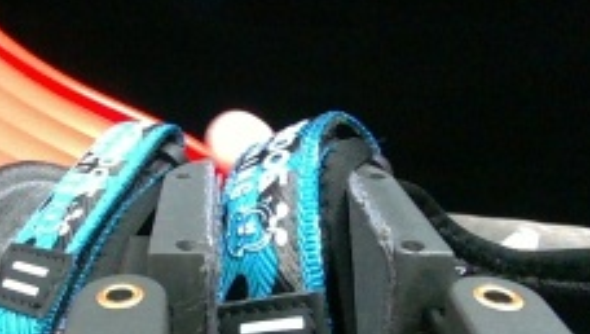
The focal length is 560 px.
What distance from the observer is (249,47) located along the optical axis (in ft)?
4.874

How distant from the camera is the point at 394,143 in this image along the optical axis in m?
1.569

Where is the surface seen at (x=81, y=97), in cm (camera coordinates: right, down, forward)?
(-11.0, -3.6, 27.8)

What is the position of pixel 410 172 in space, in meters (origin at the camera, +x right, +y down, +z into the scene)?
(0.312, 0.014, 1.609)

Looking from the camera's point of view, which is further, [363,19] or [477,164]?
[477,164]

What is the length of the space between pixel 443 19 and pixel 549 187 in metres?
0.551

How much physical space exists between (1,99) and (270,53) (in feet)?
4.097

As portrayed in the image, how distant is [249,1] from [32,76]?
1.199 meters

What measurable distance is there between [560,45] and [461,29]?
0.217 m

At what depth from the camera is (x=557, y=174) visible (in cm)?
154.5

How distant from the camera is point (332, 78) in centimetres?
149.4

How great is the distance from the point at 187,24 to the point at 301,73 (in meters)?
0.331

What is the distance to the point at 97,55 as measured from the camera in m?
1.579

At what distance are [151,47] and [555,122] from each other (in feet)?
3.481

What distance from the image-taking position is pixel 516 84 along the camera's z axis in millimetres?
1426

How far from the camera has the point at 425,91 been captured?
147.2 centimetres

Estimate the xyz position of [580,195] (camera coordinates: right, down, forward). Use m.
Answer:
(0.740, 0.075, 1.567)

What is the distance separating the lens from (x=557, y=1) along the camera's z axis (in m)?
1.313

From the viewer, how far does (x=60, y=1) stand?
1.503m
